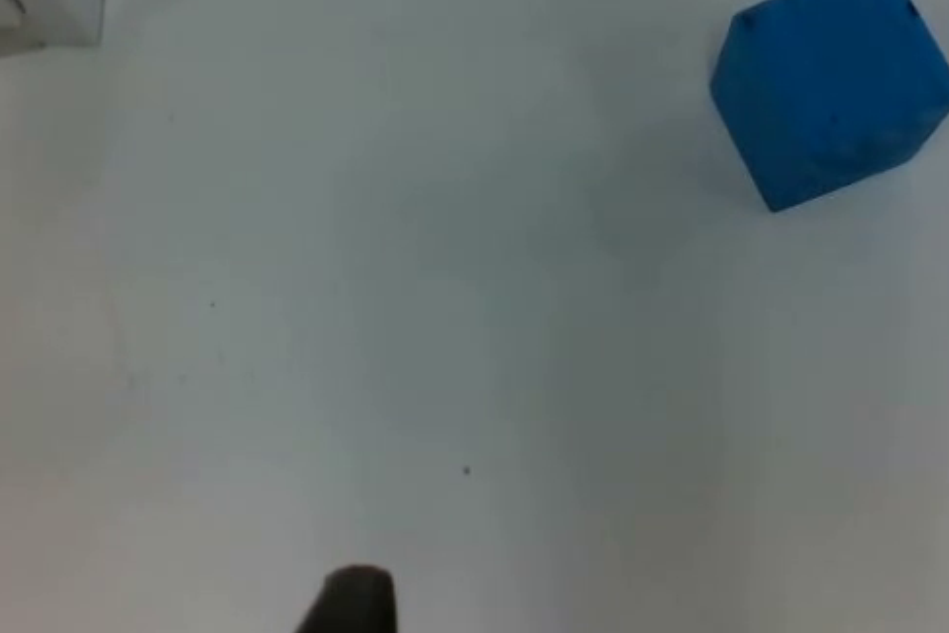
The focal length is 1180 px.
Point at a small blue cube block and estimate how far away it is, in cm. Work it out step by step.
Position in the image: (835, 82)
Edges: (729, 131), (930, 37)
Size in the image = √((930 − 729)² + (131 − 37)²) = 222 px
Actual size ≈ 6.7 cm
Depth = focal length × actual size / size in the image = 1180 × 6.7 / 222 = 35.6 cm
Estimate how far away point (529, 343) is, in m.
0.382
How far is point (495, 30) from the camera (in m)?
0.415
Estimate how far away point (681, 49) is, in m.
0.408
